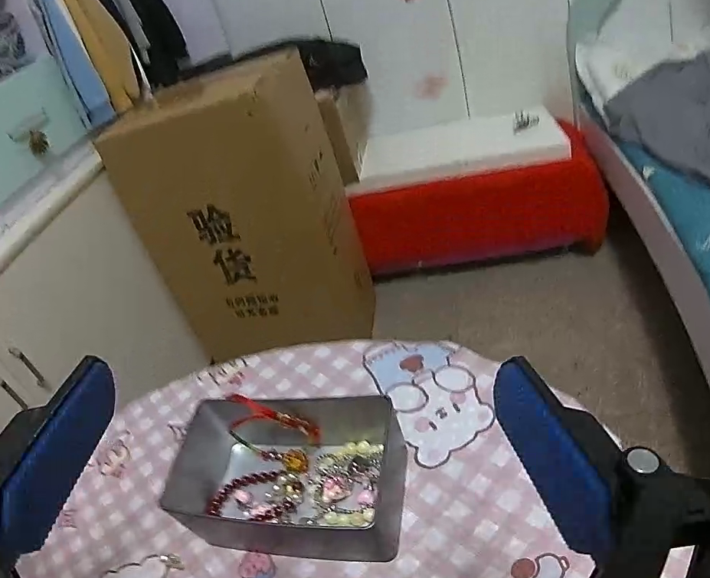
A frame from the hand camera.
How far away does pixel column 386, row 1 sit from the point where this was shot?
The camera is 1.27 m from pixel column 386, row 1.
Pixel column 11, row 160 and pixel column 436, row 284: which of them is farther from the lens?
It's pixel column 436, row 284.
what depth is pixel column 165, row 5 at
Estimated at 1.17 m.
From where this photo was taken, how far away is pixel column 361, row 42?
Around 1.36 m.
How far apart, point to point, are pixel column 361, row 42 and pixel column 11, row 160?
Approximately 1.09 m.
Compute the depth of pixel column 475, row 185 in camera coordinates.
1.27 m, roughly.
